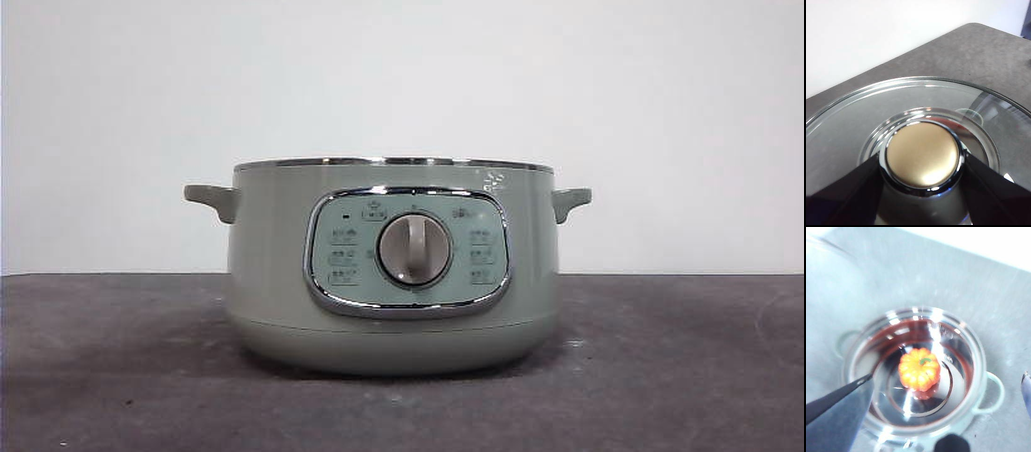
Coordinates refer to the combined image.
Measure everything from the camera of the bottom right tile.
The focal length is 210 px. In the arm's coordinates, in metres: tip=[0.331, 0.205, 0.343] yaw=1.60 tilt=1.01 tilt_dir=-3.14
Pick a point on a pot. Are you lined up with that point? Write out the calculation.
Pot: pixel (979, 363)
Going straight down, the gripper lands at: (941, 443)
Error right in the picture ~ 0.061 m
Error up in the picture ~ 0.119 m
Picture right, in the arm's axes = (cos(yaw), sin(yaw)) = (cos(1.60), sin(1.60)) = (-0.029, 1.000)
Picture up, in the arm's axes = (-sin(yaw), cos(yaw)) = (-1.000, -0.029)
Move = error right * picture right + error up * picture up = 0.061 * (-0.029, 1.000) + 0.119 * (-1.000, -0.029) = (-0.121, 0.058) m
Goal = tip + move = (0.331, 0.205) + (-0.121, 0.058) = (0.210, 0.263) m
Distance to move = sqrt((-0.121)**2 + 0.058**2) = 0.134 m
Lined up (within 0.02 m)? 0.134 >= 0.02, so no
